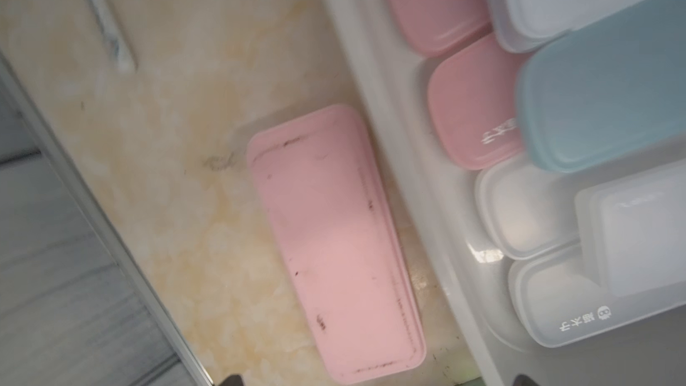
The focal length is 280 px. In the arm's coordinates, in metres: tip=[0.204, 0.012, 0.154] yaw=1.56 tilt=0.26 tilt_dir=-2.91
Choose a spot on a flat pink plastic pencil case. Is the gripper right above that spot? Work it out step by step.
Flat pink plastic pencil case: pixel (337, 246)
Where the gripper would land: (379, 257)
Gap right in the image ≈ -0.032 m
Gap up in the image ≈ 0.009 m
Image right, in the arm's axes = (cos(yaw), sin(yaw)) = (cos(1.56), sin(1.56)) = (0.011, 1.000)
Image up, in the arm's axes = (-sin(yaw), cos(yaw)) = (-1.000, 0.011)
Move = gap right × image right + gap up × image up = -0.032 × (0.011, 1.000) + 0.009 × (-1.000, 0.011) = (-0.009, -0.032) m
New position = tip + move = (0.204, 0.012) + (-0.009, -0.032) = (0.195, -0.020) m
Distance to move = √((-0.009)² + (-0.032)²) = 0.033 m
Lined up (within 0.02 m)? 0.033 ≥ 0.02, so no
